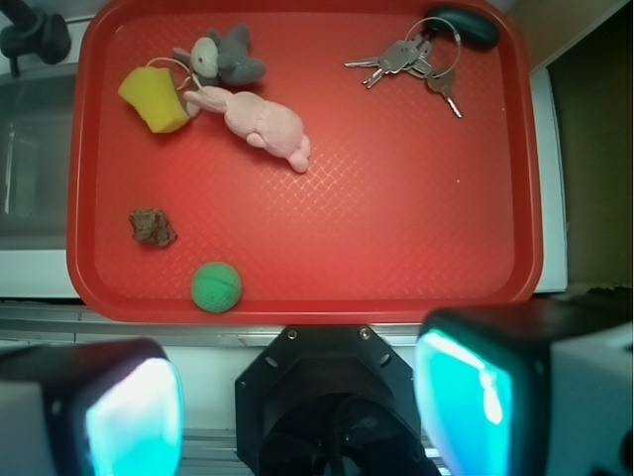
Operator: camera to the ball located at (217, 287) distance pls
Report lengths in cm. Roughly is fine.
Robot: 25
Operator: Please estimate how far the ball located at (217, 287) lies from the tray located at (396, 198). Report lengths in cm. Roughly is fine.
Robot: 16
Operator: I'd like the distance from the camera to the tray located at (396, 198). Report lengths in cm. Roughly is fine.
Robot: 28
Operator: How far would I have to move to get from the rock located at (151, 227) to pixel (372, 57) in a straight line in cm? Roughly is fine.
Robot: 24
